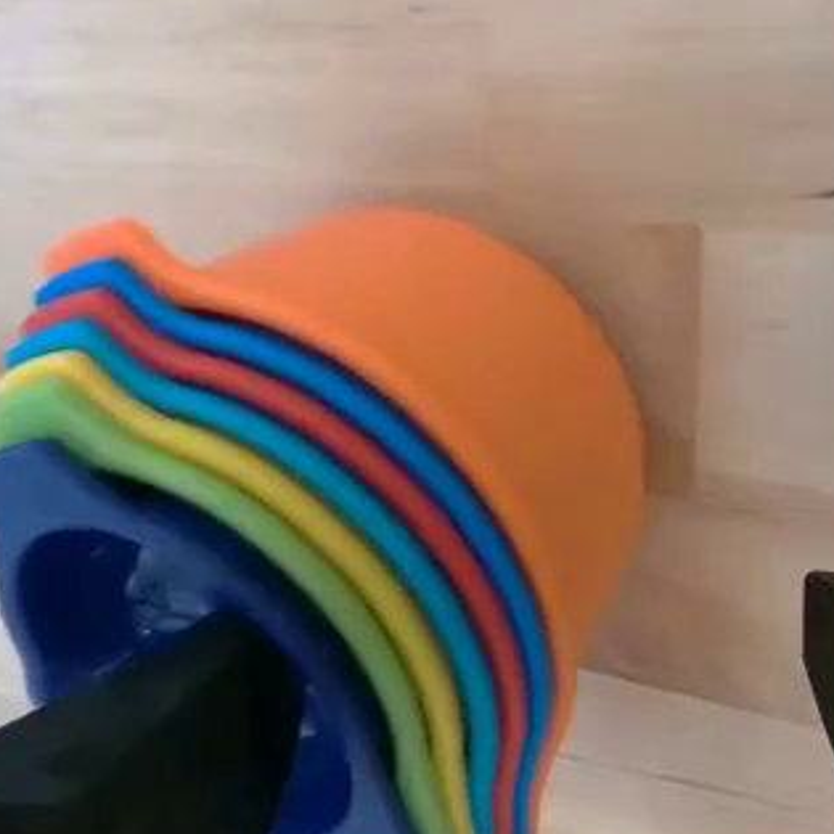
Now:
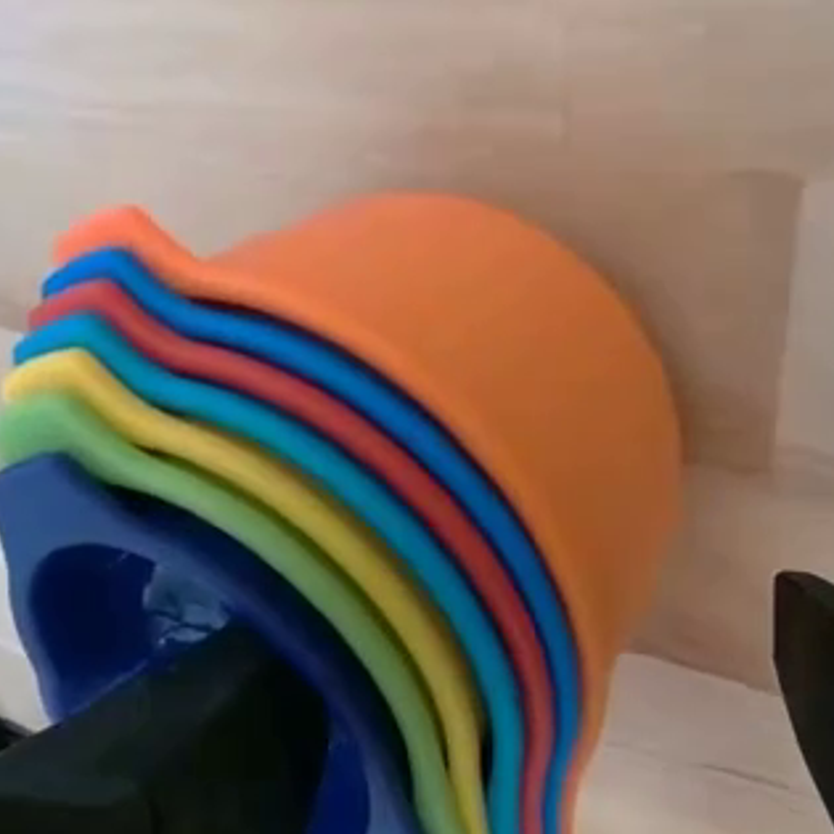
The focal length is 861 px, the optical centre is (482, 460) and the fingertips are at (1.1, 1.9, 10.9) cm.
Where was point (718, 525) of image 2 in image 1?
[654, 543]
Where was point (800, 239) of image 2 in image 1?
[705, 284]
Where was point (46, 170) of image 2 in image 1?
[21, 223]
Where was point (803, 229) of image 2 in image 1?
[706, 274]
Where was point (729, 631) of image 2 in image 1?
[672, 645]
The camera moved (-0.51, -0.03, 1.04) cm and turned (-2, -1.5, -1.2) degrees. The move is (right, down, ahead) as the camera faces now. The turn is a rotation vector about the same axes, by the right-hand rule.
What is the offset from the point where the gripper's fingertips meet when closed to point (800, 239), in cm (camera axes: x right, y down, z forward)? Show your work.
Same point in image 1: (705, 284)
Lens distortion: small
Without the rotation = (705, 284) rotated by (2, 1.5, 1.2) degrees = (735, 256)
Parallax in x = 735 - 800 = -65 px
Pixels from centre = 735 - 482 = 253 px
Depth = (focal length · move right - pixels from centre · move ahead) / parallax = (861 · (-0.51) - 253 · 1.04) / (-65) = (-439.11 - 263.12) / (-65) = -702.23 / (-65) = 10.8 cm
Right of the camera = (x - centre x) · depth / focal length = (800 - 482) · 10.8 / 861 = 4.0 cm
Down from the camera = (y - centre y) · depth / focal length = (239 - 460) · 10.8 / 861 = -2.8 cm
Offset = (right, down, depth) - fingertips = (4.0, -2.8, 10.8) - (1.1, 1.9, 10.9) = (2.9, -4.7, -0.1) cm
Between the fingers? no
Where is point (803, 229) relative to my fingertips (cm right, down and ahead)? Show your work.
Same point in image 1: (706, 274)
Lens distortion: small
Without the rotation = (706, 274) rotated by (2, 1.5, 1.2) degrees = (736, 246)
Parallax in x = 736 - 803 = -67 px
Pixels from centre = 736 - 482 = 254 px
Depth = (focal length · move right - pixels from centre · move ahead) / parallax = (861 · (-0.51) - 254 · 1.04) / (-67) = (-439.11 - 264.16) / (-67) = -703.27 / (-67) = 10.5 cm
Right of the camera = (x - centre x) · depth / focal length = (803 - 482) · 10.5 / 861 = 3.9 cm
Down from the camera = (y - centre y) · depth / focal length = (229 - 460) · 10.5 / 861 = -2.8 cm
Offset = (right, down, depth) - fingertips = (3.9, -2.8, 10.5) - (1.1, 1.9, 10.9) = (2.8, -4.7, -0.4) cm
Between the fingers? no
